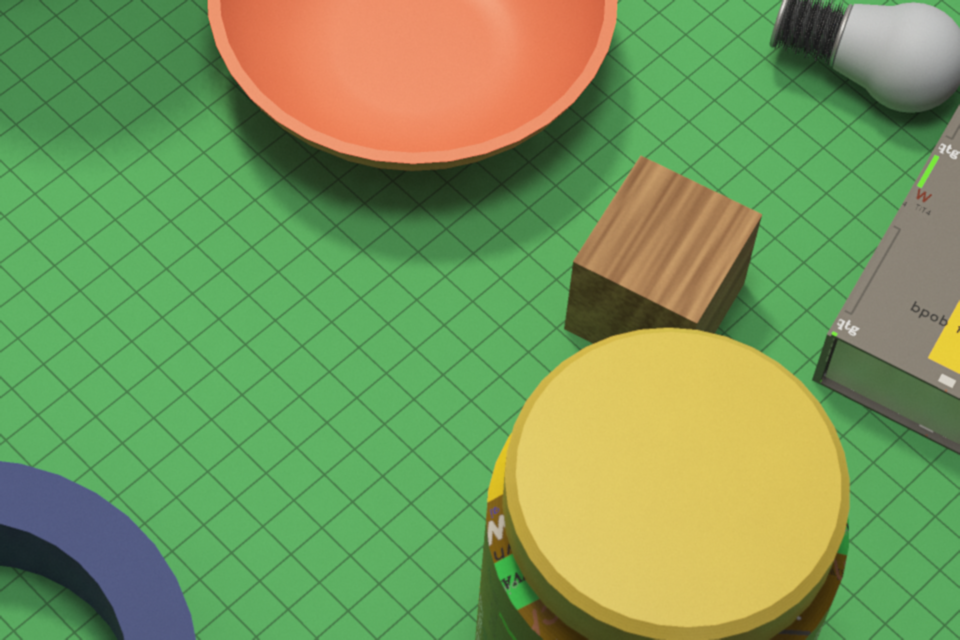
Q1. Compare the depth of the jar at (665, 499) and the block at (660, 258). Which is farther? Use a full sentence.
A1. Of the jar at (665, 499) and the block at (660, 258), the more distant from the viewpoint is the block.

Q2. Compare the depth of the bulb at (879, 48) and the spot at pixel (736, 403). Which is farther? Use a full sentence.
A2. Of the bulb at (879, 48) and the spot at pixel (736, 403), the more distant from the viewpoint is the bulb at (879, 48).

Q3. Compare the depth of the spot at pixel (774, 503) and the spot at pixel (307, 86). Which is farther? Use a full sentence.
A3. Of the spot at pixel (774, 503) and the spot at pixel (307, 86), the more distant from the viewpoint is the spot at pixel (307, 86).

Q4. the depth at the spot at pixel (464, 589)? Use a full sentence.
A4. From the viewpoint of this photo, the spot at pixel (464, 589) is 21.8 inches away.

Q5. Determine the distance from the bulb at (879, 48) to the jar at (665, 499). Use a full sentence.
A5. The bulb at (879, 48) and the jar at (665, 499) sit about 7.4 inches from each other.

